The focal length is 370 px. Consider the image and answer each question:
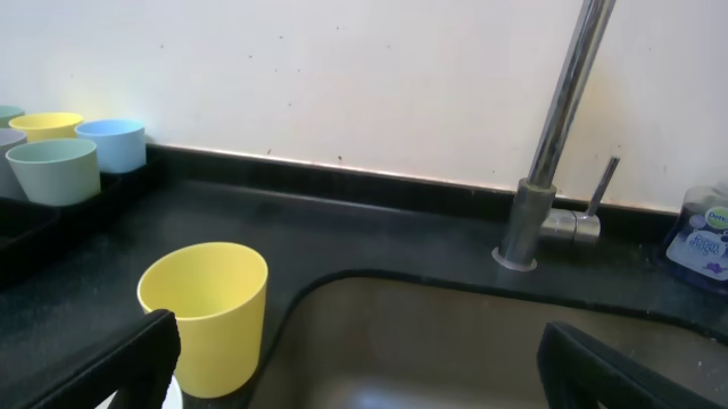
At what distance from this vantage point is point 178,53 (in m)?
0.470

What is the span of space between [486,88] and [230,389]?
398 mm

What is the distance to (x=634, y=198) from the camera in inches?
18.55

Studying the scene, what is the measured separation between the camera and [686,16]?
38.1 centimetres

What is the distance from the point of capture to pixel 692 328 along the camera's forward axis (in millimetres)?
355

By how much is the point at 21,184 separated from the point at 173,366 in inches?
16.40

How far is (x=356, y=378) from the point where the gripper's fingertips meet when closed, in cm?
20.5

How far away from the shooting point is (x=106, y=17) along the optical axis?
1.517ft

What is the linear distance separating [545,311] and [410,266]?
138mm

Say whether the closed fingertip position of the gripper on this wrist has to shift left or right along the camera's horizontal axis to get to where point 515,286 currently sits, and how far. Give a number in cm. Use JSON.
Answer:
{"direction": "right", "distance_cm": 15.7}

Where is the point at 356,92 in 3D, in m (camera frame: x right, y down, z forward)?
(-0.007, -0.143, 0.459)

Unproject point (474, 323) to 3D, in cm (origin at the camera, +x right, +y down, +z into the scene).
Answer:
(10.2, 10.5, 33.8)

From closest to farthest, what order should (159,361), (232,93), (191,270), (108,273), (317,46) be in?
(159,361), (191,270), (108,273), (317,46), (232,93)

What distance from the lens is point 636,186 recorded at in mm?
464

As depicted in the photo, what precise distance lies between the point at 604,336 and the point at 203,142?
0.526 metres

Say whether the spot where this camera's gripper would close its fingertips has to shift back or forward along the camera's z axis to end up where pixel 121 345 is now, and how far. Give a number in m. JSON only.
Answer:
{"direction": "back", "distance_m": 0.022}

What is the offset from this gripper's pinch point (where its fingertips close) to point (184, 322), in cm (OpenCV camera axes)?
(-9.9, 3.3, 10.7)

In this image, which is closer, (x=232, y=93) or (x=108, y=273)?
(x=108, y=273)

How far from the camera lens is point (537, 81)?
0.424 meters

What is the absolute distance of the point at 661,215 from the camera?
46.2cm

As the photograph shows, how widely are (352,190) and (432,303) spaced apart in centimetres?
20.6

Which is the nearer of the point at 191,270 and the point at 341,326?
the point at 191,270

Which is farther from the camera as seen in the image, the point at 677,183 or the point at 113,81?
the point at 113,81

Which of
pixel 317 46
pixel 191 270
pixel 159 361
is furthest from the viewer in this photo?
pixel 317 46

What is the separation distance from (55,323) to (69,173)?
0.521ft

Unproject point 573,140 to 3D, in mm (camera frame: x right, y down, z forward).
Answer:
(257, -82, 450)

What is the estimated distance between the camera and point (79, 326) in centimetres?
29.5
